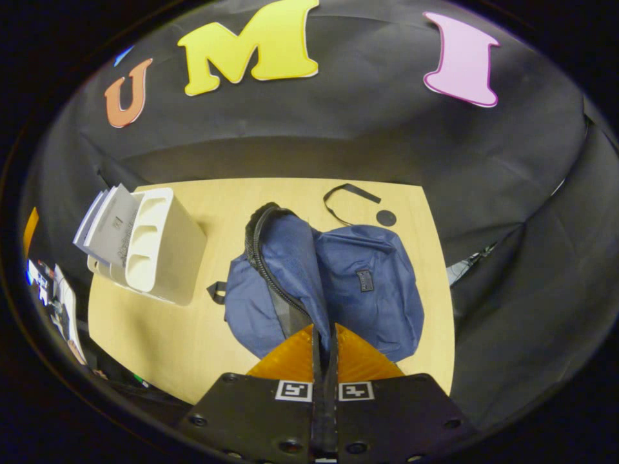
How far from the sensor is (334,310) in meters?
0.377

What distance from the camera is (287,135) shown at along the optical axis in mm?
494

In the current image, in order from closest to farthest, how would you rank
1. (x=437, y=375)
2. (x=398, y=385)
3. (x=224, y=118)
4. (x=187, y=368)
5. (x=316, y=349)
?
(x=398, y=385)
(x=316, y=349)
(x=437, y=375)
(x=187, y=368)
(x=224, y=118)

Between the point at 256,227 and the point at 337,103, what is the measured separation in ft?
1.365

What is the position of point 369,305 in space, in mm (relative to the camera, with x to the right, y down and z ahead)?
(116, 161, 378)

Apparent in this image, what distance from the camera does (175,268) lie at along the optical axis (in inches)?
15.22

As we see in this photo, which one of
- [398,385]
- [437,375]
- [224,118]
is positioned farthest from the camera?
[224,118]

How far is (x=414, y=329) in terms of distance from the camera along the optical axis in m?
0.326

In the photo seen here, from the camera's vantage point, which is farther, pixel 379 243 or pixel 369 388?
pixel 379 243

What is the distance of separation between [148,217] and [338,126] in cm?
50.2

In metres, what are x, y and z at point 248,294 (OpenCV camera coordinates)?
(-0.125, 0.140, 0.402)

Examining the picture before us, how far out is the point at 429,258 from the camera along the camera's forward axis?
1.508 feet

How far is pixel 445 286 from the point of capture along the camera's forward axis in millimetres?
411

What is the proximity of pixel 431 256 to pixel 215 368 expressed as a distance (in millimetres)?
597

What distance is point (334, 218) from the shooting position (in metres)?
0.553

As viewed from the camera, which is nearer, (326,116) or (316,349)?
(316,349)

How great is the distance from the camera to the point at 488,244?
649 mm

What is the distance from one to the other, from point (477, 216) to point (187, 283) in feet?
3.042

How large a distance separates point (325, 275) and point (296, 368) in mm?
342

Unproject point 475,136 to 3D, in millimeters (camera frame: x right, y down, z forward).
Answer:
(410, -293, 366)

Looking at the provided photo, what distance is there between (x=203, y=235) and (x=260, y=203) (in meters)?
0.193

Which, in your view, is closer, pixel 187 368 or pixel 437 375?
pixel 437 375

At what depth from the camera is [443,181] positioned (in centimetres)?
53.3
